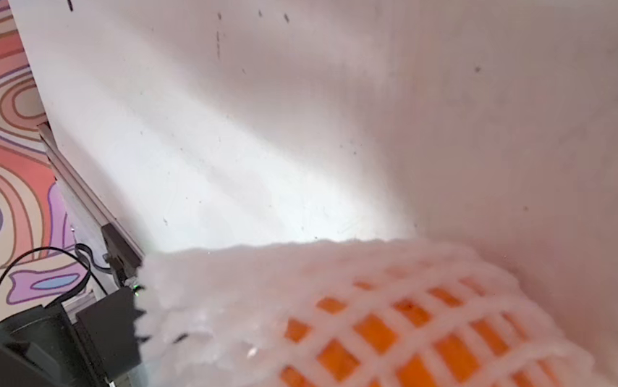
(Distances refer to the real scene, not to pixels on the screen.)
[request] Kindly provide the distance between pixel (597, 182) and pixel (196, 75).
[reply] I'd say 15.8 centimetres.
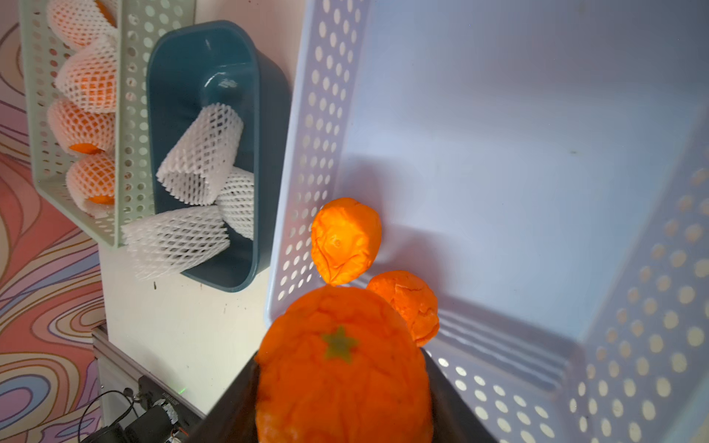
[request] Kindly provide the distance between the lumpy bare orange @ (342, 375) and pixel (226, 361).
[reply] I'd say 41.2 centimetres.
